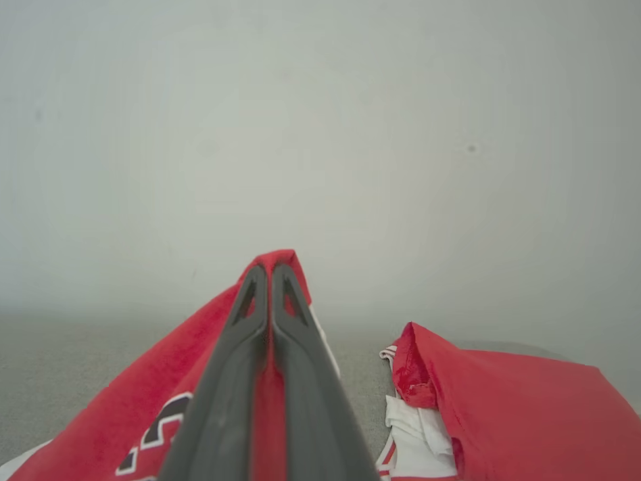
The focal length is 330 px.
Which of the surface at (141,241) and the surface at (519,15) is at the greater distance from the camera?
The more distant is the surface at (141,241).
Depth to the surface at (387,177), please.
It's 0.453 meters away.
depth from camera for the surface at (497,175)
Looks like 0.455 meters.
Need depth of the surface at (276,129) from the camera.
Maybe 0.430 meters.
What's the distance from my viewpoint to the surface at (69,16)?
Looks like 0.380 meters.
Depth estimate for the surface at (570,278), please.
About 0.507 meters from the camera.
